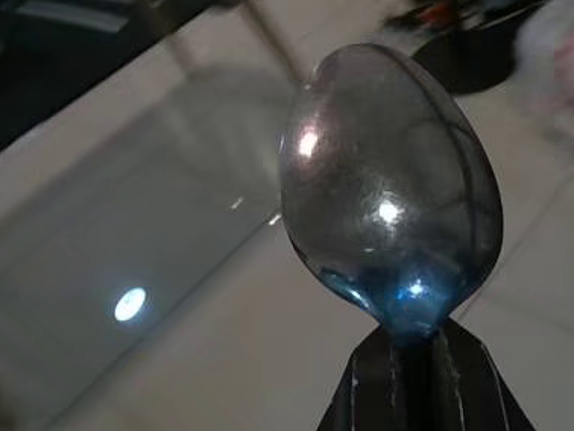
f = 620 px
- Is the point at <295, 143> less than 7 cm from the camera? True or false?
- false
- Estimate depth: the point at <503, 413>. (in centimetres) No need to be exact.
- That's 7 cm.
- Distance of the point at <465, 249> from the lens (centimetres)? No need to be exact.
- Maybe 10 cm.
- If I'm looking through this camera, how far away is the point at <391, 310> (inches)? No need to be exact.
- I'd estimate 4 in.
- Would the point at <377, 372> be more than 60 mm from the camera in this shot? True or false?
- true
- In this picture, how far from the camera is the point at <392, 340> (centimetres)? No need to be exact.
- 10 cm.
